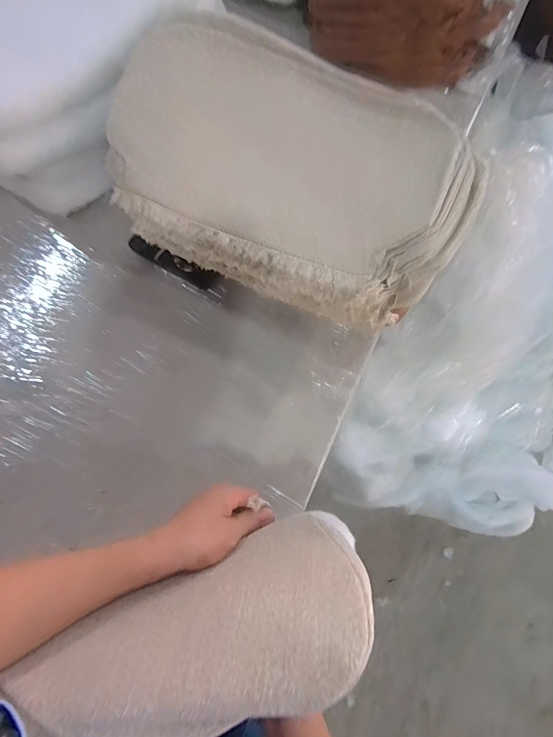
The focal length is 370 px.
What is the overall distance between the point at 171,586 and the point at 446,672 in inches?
46.28

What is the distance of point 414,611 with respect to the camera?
1159 millimetres

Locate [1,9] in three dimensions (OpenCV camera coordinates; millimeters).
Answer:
(-453, -592, 615)

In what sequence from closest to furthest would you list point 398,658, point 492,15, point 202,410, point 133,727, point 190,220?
point 133,727 < point 190,220 < point 202,410 < point 492,15 < point 398,658

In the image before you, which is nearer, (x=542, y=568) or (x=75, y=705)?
(x=75, y=705)

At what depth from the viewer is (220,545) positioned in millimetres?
397

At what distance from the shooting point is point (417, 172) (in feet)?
1.578

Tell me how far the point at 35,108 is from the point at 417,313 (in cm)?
65.6

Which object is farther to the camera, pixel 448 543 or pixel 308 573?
pixel 448 543

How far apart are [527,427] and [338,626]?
0.664 m

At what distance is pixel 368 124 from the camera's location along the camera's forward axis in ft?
1.693

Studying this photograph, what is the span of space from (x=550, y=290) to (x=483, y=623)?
1.073m

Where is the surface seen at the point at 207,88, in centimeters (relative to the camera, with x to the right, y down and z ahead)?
(-9.5, -38.4, 51.2)

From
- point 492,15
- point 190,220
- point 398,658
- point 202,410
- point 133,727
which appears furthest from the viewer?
point 398,658

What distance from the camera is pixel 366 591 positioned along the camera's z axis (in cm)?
32.5

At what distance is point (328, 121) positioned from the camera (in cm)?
52.4

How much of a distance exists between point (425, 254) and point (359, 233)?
8.8 cm

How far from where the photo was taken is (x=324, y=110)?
1.719ft

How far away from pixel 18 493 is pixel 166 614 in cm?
34.6

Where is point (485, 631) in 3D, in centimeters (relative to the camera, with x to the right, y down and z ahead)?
(64.7, 81.3, 115.4)

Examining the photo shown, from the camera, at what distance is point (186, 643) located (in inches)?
12.32

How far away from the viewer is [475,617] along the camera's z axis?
116.6 centimetres

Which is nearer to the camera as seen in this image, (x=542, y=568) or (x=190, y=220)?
(x=190, y=220)
